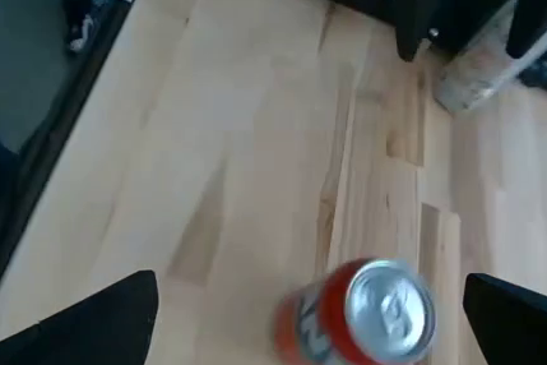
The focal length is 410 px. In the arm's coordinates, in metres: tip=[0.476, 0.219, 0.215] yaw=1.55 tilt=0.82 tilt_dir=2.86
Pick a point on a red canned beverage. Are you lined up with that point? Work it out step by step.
Red canned beverage: pixel (355, 323)
Spot straight below the gripper: (216, 361)
Gap right in the picture ≈ 0.055 m
Gap up in the picture ≈ 0.010 m
Picture right, in the arm's axes = (cos(yaw), sin(yaw)) = (cos(1.55), sin(1.55)) = (0.021, 1.000)
Picture up, in the arm's axes = (-sin(yaw), cos(yaw)) = (-1.000, 0.021)
Move = gap right × picture right + gap up × picture up = 0.055 × (0.021, 1.000) + 0.010 × (-1.000, 0.021) = (-0.009, 0.055) m
Goal = tip + move = (0.476, 0.219) + (-0.009, 0.055) = (0.467, 0.274) m
Distance to move = √((-0.009)² + 0.055²) = 0.056 m
Lined up (within 0.02 m)? 0.056 ≥ 0.02, so no
